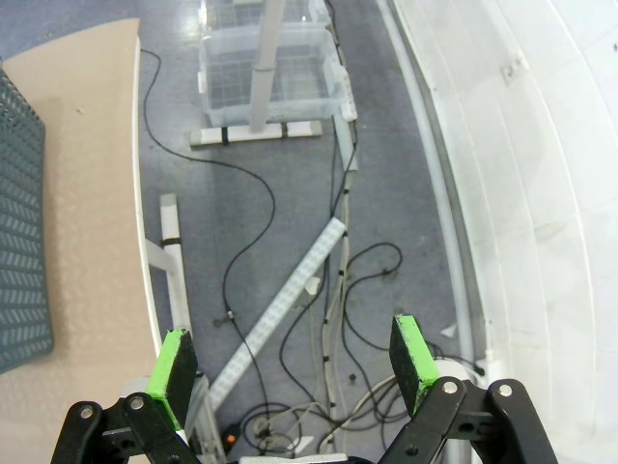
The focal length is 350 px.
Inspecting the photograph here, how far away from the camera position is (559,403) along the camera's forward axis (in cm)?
85.1

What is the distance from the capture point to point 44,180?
313mm

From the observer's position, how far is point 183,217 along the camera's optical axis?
1193mm

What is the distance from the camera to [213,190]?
4.018 ft

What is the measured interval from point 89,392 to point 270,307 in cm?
89.3

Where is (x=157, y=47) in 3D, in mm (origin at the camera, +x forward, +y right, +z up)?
(1273, -664, 850)

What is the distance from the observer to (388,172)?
135.6 centimetres

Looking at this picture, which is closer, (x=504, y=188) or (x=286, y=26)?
(x=504, y=188)

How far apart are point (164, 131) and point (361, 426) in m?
1.350

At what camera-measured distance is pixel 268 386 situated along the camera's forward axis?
1158mm

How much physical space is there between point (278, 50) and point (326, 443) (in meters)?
1.593

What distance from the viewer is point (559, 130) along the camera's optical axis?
78.2 cm

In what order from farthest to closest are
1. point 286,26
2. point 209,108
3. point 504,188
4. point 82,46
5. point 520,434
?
point 286,26 → point 209,108 → point 504,188 → point 82,46 → point 520,434

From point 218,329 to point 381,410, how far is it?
68.1 centimetres

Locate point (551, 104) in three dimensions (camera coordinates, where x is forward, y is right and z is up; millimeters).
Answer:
(784, 702, 395)

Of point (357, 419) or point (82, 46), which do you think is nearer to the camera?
point (82, 46)

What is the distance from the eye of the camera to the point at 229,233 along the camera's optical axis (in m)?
1.211

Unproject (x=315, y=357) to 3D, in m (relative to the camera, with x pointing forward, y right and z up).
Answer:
(1.201, 0.022, -0.411)

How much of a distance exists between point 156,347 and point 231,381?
899 millimetres

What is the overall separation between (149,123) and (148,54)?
1.186ft

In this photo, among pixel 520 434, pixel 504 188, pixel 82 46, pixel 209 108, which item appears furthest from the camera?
pixel 209 108

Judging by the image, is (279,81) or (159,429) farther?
(279,81)

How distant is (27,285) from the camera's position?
0.256 metres
